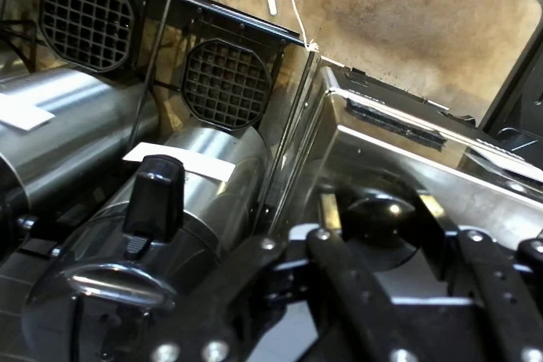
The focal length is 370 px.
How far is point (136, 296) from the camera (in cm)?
24.3
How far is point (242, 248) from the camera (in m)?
0.117
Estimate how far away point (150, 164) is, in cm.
26.0
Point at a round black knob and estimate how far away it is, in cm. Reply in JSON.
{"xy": [380, 221], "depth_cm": 15.6}
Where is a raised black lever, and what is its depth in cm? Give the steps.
Location: (154, 198)
Endpoints: (147, 247), (166, 155)
Apparent span = sqrt((166 - 147)^2 + (247 - 155)^2) = 94 px
Physical span: about 6.7 cm
Distance from the camera = focal length * physical span / apparent span = 370 * 6.7 / 94 = 26.4 cm
